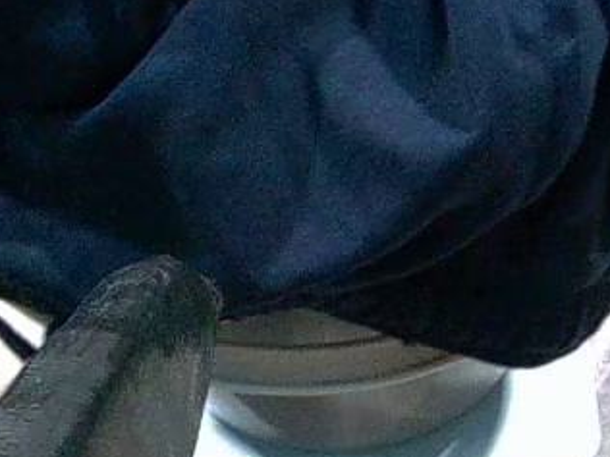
<question>The spot at pixel (228, 2) is how far from the camera?
a) 8.4 centimeters
b) 16.0 centimeters
c) 4.4 centimeters
d) 2.3 centimeters</question>
<answer>b</answer>
<question>Give the range difference of the spot at pixel (350, 348) relative to the spot at pixel (128, 60).
a) 4.9 centimeters
b) 2.3 centimeters
c) 10.7 centimeters
d) 23.0 centimeters</question>
<answer>c</answer>
<question>How far away from the viewer does the spot at pixel (29, 147) sit?
a) 59.8 centimeters
b) 33.1 centimeters
c) 108.1 centimeters
d) 18.3 centimeters</question>
<answer>d</answer>
<question>how far away is the spot at pixel (483, 297) from the camera in this shot
a) 14.2 centimeters
b) 23.0 centimeters
c) 5.4 centimeters
d) 8.8 centimeters</question>
<answer>b</answer>
<question>the depth at the spot at pixel (535, 41)?
a) 16.2 centimeters
b) 9.9 centimeters
c) 26.6 centimeters
d) 43.5 centimeters</question>
<answer>a</answer>
<question>Estimate how far the spot at pixel (431, 74) lies from the spot at pixel (228, 2) in the physical scene.
a) 2.4 centimeters
b) 1.3 centimeters
c) 4.4 centimeters</question>
<answer>c</answer>
<question>Depth reading at the spot at pixel (431, 74)?
a) 16.8 centimeters
b) 7.9 centimeters</question>
<answer>a</answer>
